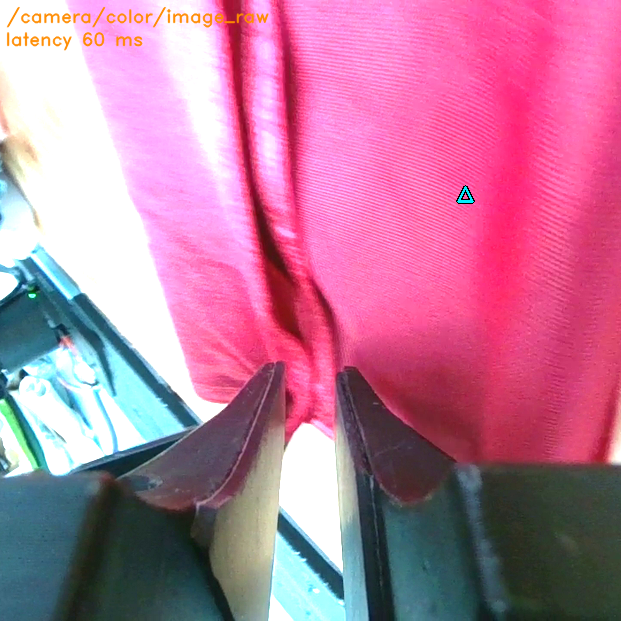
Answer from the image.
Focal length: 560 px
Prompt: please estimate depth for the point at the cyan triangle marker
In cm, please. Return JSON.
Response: {"answer_cm": 9.7}

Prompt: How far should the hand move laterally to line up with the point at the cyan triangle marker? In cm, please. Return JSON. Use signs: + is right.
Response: {"right_cm": 2.8}

